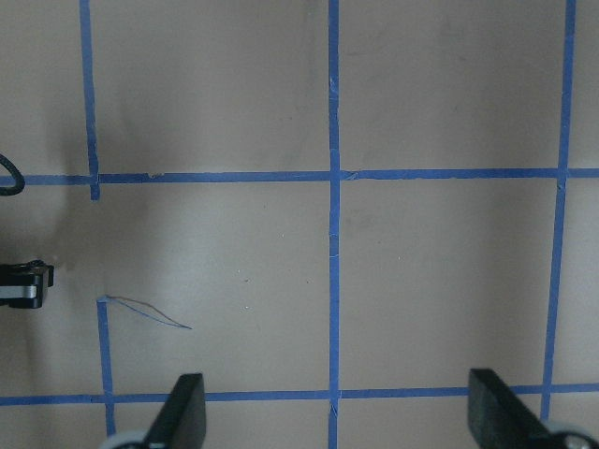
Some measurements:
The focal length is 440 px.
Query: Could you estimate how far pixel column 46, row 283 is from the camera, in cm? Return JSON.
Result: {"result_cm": 38}
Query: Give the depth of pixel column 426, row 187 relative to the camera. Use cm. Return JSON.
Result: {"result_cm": 45}
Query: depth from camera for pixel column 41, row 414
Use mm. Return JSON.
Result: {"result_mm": 476}
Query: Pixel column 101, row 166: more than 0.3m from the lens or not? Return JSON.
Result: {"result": true}
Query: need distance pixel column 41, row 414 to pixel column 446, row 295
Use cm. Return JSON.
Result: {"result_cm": 46}
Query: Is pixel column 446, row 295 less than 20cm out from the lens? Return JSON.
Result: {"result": false}
